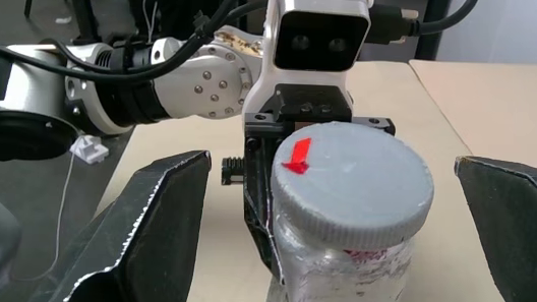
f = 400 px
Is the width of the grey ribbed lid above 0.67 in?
yep
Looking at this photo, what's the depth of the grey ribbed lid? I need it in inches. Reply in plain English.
The photo places the grey ribbed lid at a depth of 4.0 in.
